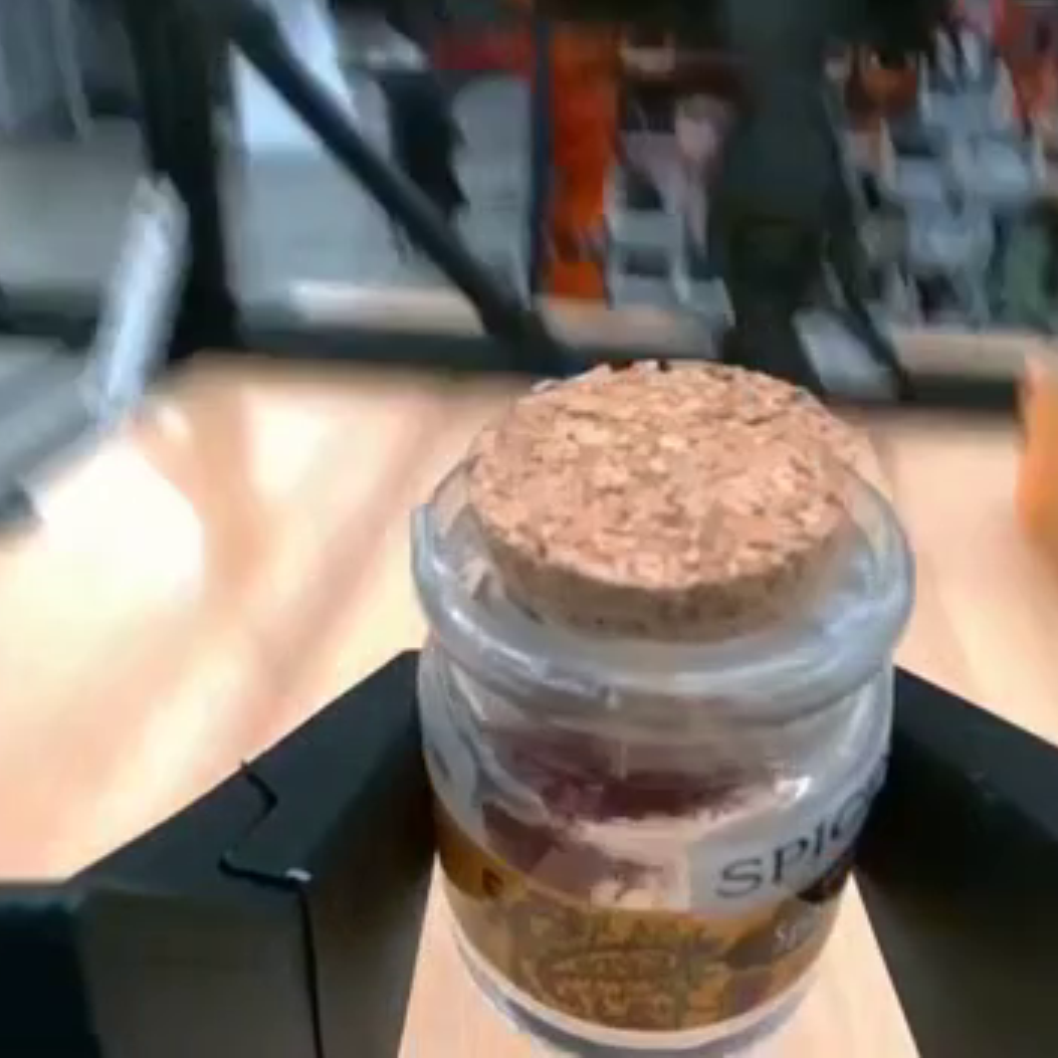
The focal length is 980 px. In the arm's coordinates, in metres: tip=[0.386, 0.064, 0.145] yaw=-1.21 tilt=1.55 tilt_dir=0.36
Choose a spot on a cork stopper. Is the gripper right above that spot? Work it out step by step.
Cork stopper: pixel (661, 471)
Where the gripper would land: (630, 685)
Error right in the picture ≈ -0.002 m
Error up in the picture ≈ -0.022 m, after correcting for the viewing angle (in raw pixels, the point is above the landing spot)
Picture right, in the arm's axes = (cos(yaw), sin(yaw)) = (cos(-1.21), sin(-1.21)) = (0.353, -0.936)
Picture up, in the arm's axes = (-sin(yaw), cos(yaw)) = (0.936, 0.353)
Move = error right × picture right + error up × picture up = -0.002 × (0.353, -0.936) + (-0.022) × (0.936, 0.353) = (-0.021, -0.006) m
Target = tip + move = (0.386, 0.064) + (-0.021, -0.006) = (0.365, 0.058) m
Length of the move = √((-0.021)² + (-0.006)²) = 0.022 m
Lined up (within 0.02 m)? 0.022 ≥ 0.02, so no
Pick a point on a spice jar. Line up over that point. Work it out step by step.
Spice jar: pixel (661, 559)
Where the gripper would land: (630, 685)
Error right in the picture ≈ -0.003 m
Error up in the picture ≈ -0.032 m, after correcting for the viewing angle (in raw pixels, the point is above the landing spot)
Picture right, in the arm's axes = (cos(yaw), sin(yaw)) = (cos(-1.21), sin(-1.21)) = (0.353, -0.936)
Picture up, in the arm's axes = (-sin(yaw), cos(yaw)) = (0.936, 0.353)
Move = error right × picture right + error up × picture up = -0.003 × (0.353, -0.936) + (-0.032) × (0.936, 0.353) = (-0.031, -0.008) m
Target = tip + move = (0.386, 0.064) + (-0.031, -0.008) = (0.355, 0.056) m
Length of the move = √((-0.031)² + (-0.008)²) = 0.032 m
Lined up before the move (within 0.02 m)? 0.032 ≥ 0.02, so no
